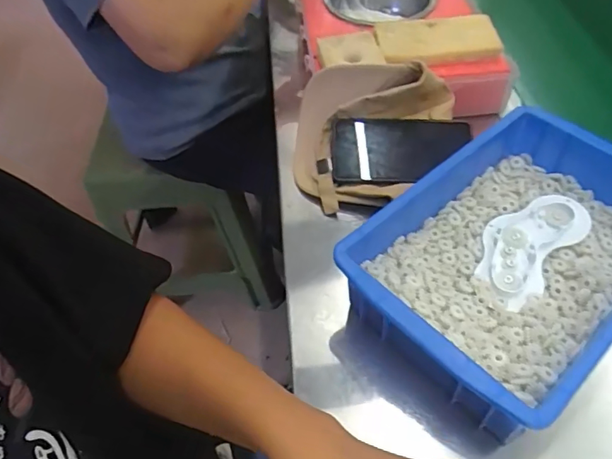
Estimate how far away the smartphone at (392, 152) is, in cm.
55.7
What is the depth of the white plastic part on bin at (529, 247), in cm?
46.9
